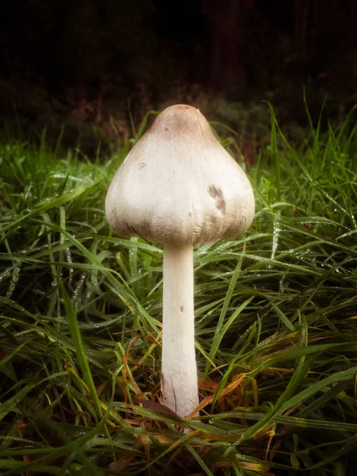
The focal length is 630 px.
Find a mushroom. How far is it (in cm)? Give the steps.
Position in the image: (179, 219)
Edges: (179, 105), (179, 414)
Apparent size = 414 - 105 = 309 px
True size ~ 13.4 cm
Depth = focal length * true size / apparent size = 630 * 13.4 / 309 = 27.3 cm
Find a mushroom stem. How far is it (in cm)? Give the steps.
Position in the image: (178, 332)
Edges: (177, 247), (180, 416)
Apparent size = sqrt((180 - 177)**2 + (416 - 247)**2) = 169 px
True size ~ 7.9 cm
Depth = focal length * true size / apparent size = 630 * 7.9 / 169 = 29.4 cm
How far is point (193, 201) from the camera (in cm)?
26.5
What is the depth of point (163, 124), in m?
0.283
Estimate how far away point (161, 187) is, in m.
0.266
